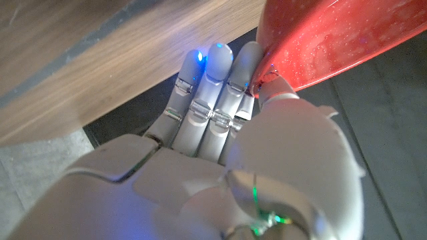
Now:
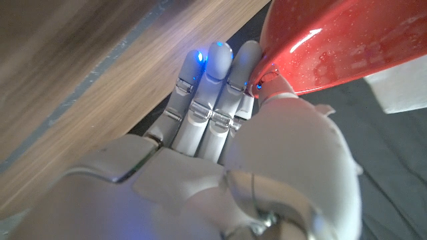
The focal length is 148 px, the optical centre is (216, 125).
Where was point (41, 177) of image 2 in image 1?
[50, 115]
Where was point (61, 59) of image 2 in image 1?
out of view
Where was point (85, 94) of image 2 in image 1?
[111, 35]
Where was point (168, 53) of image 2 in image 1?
[212, 11]
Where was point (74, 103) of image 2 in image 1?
[96, 43]
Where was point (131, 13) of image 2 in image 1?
out of view
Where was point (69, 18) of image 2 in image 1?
out of view
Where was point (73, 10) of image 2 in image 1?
out of view
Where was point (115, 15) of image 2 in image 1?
out of view
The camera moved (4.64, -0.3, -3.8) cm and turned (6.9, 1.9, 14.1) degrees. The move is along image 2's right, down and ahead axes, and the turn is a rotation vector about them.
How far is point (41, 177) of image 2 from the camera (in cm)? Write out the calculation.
In image 1: (50, 115)
Lens distortion: small
With the camera's turn undone = (50, 115) rotated by (-6.9, -1.9, -14.1) degrees = (41, 176)
Shift in y = 176 - 177 = -1 px, too small to triangulate
Depth by eye ≈ 36.2 cm
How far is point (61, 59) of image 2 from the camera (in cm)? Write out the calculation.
In image 1: out of view, so can't triangulate
Depth by eye ≈ 18.9 cm
